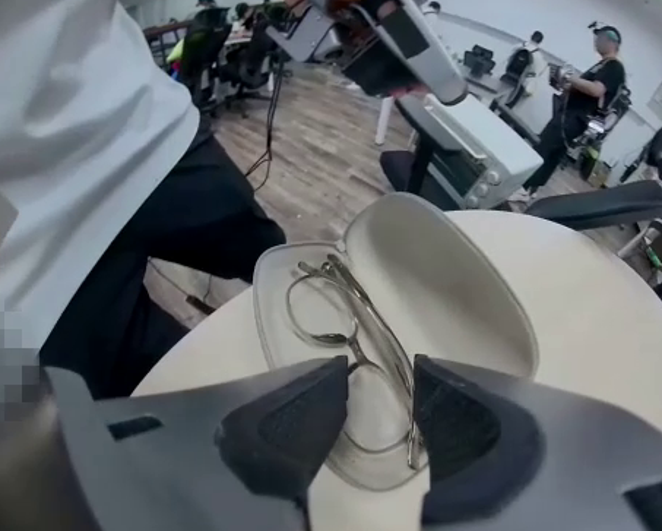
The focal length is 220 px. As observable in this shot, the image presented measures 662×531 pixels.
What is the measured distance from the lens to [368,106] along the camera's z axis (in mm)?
2052

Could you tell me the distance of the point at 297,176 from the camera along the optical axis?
150.0 cm

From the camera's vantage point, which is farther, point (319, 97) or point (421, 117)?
point (319, 97)

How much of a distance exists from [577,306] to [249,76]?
2704 millimetres

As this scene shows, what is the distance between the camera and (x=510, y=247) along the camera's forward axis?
0.212 m

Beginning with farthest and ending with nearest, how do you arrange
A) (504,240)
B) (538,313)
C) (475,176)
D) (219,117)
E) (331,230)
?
(219,117) > (331,230) > (475,176) > (504,240) > (538,313)

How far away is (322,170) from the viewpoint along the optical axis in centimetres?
152.2

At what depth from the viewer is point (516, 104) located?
2.097m

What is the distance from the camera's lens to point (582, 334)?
0.146 metres

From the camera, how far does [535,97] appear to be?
1822mm

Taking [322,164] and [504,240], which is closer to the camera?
[504,240]

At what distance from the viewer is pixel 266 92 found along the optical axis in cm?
218.5

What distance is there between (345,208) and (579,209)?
1189 mm

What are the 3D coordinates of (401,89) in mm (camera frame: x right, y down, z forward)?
(60, -170, 169)

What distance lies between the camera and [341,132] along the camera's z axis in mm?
1772

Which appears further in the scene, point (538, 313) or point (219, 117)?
point (219, 117)

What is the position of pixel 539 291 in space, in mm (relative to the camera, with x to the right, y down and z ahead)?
(232, 35, 179)

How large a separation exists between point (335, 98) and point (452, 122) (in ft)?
7.054

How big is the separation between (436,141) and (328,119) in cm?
185.4

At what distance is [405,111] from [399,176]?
10.87 inches

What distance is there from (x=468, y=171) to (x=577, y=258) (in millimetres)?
498

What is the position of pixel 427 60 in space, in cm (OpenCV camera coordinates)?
(5.9, -14.3, 10.7)

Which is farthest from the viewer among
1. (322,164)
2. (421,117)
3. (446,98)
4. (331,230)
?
(322,164)
